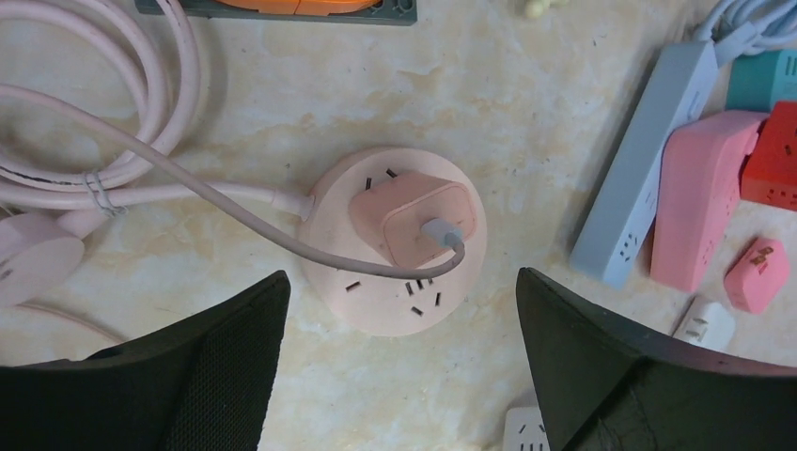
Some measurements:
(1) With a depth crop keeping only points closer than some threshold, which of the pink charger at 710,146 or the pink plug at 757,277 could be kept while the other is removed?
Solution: the pink charger
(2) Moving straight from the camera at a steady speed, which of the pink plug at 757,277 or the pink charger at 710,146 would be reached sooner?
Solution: the pink charger
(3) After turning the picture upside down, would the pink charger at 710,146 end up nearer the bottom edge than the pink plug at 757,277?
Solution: yes
